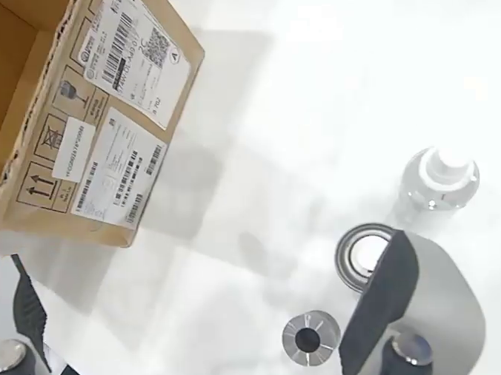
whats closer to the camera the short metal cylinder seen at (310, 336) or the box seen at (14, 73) the short metal cylinder
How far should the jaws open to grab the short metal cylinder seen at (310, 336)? 4.6 cm
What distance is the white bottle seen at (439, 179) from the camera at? 18.0 cm
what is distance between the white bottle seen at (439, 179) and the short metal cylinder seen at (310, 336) 15.0 cm
